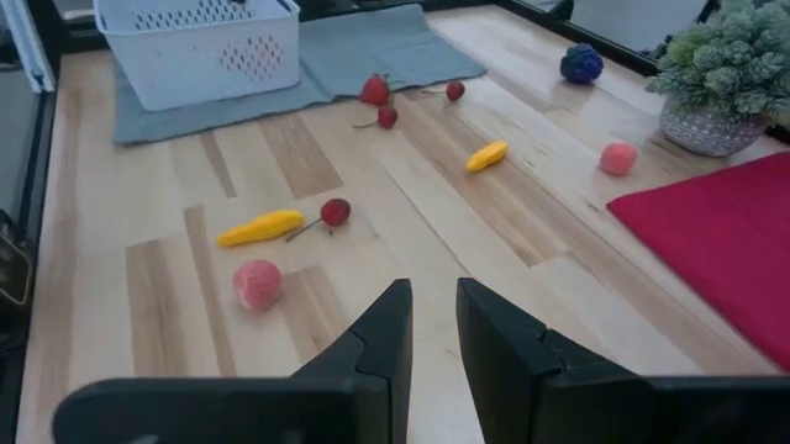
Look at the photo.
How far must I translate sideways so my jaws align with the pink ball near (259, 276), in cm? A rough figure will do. 10 cm left.
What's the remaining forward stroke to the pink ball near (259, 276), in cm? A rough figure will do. 13 cm.
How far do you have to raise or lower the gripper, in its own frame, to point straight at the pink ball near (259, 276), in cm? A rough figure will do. 6 cm down.
